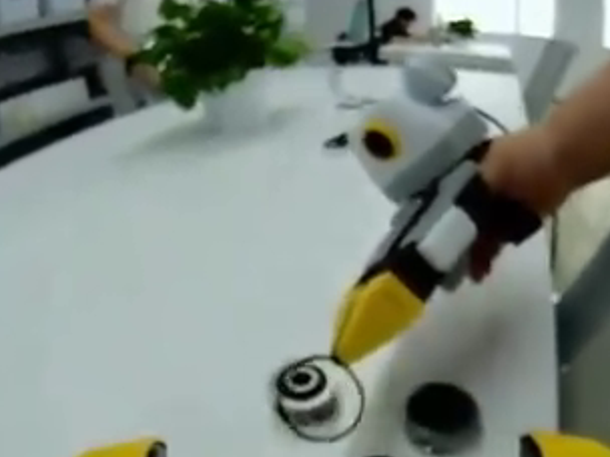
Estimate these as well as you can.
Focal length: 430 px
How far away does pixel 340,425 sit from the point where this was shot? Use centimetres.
23.3 cm.
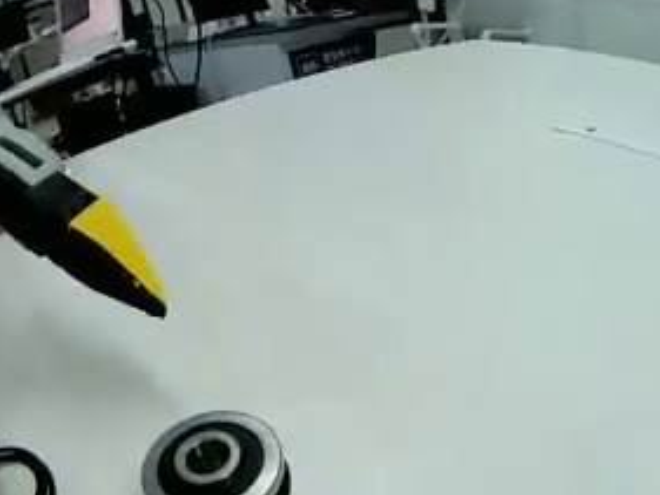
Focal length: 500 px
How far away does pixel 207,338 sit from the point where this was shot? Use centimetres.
21.3 cm.
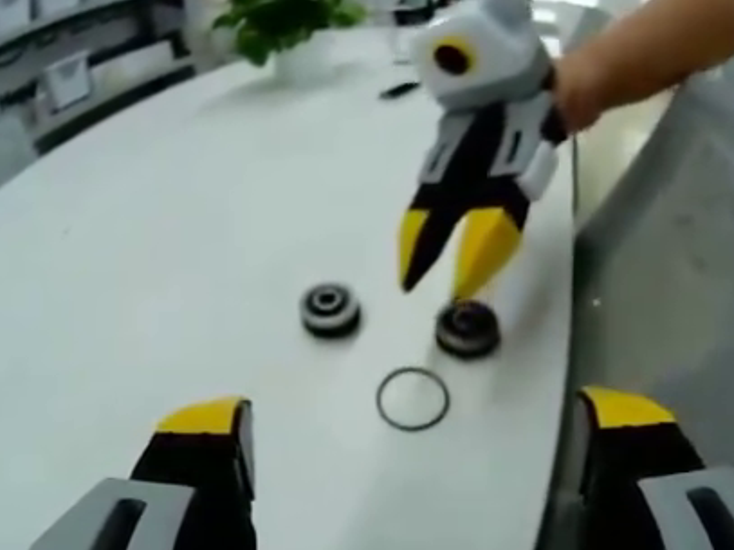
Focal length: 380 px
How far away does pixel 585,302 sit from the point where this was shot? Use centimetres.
29.6 cm.
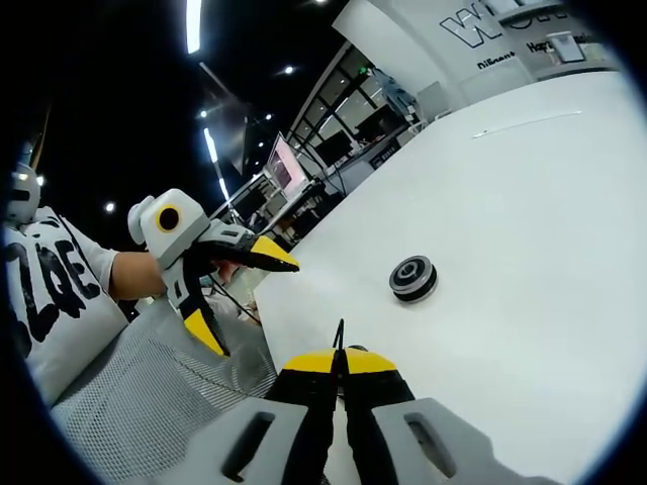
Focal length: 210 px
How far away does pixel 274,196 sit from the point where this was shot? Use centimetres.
344.7 cm.
